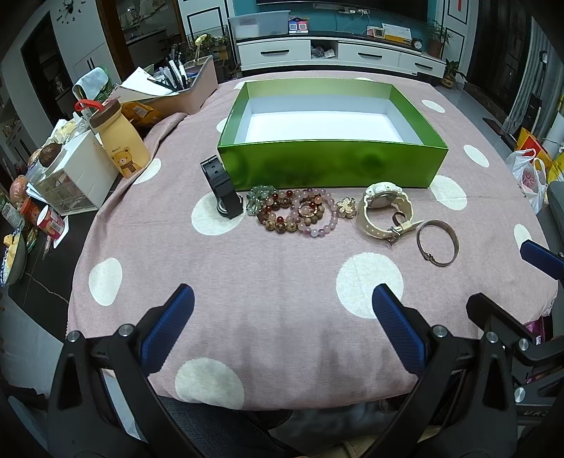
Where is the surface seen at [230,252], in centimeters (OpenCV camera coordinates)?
(-5.6, 3.1, 22.8)

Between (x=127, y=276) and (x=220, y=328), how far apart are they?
144mm

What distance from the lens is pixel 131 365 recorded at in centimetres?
4.5

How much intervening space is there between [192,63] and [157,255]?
0.50 metres

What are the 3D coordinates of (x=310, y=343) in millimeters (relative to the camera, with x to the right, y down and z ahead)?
(25, 108, 172)

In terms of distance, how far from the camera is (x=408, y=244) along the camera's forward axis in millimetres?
216

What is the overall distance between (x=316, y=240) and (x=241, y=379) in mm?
162

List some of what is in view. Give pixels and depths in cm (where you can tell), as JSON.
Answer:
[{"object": "metal bangle", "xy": [438, 242]}, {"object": "black watch", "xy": [221, 186], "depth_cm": 21.7}, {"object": "cream watch", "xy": [386, 208], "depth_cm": 24.4}, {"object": "white drawer box", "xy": [75, 173]}, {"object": "pen holder", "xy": [186, 88], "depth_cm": 39.1}, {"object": "empty green box", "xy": [331, 163], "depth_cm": 23.2}]

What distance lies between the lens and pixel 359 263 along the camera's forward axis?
0.690 feet

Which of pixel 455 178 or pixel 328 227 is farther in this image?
pixel 455 178

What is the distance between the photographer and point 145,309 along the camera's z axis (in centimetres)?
19.4

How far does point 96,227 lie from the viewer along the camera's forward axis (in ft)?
0.79

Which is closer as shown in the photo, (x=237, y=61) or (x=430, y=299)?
(x=430, y=299)

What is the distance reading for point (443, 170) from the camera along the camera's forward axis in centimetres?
27.5

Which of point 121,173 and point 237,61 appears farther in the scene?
point 237,61

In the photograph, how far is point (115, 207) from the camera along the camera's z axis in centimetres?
28.2

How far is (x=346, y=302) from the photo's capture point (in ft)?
0.62

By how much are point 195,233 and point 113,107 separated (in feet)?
0.85
